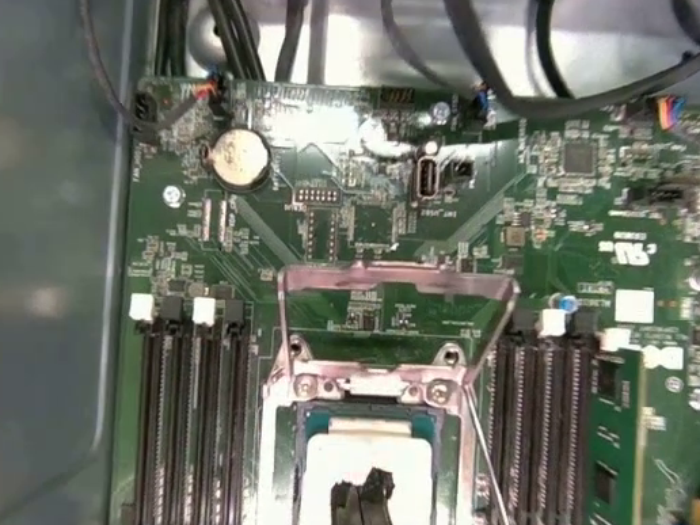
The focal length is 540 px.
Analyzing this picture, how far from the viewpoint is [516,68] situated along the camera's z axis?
217 millimetres

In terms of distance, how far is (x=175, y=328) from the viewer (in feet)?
0.579

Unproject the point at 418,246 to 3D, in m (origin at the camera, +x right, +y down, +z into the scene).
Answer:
(0.025, -0.006, 0.197)

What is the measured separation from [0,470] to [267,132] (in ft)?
0.440

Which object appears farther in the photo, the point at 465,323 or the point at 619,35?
the point at 619,35

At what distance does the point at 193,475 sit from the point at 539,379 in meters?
0.127

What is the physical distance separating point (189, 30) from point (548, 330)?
177 mm

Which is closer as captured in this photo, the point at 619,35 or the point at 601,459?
the point at 601,459

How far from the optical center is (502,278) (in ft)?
0.646

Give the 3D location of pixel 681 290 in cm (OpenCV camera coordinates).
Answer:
(12.2, 1.1, 20.1)

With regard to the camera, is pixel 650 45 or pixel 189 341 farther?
pixel 650 45

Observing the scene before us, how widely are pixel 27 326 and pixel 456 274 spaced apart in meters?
0.137

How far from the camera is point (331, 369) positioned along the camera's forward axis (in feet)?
0.616

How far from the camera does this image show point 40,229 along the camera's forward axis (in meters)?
0.139

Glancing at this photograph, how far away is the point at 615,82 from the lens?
0.219 m

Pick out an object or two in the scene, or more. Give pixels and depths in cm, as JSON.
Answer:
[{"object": "socket", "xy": [281, 472], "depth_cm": 18.6}, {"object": "cpu", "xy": [342, 457], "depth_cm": 18.1}, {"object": "motherboard", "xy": [342, 223], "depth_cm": 19.6}]

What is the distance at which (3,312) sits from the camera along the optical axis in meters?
0.123

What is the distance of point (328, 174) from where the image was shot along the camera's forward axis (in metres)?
0.197
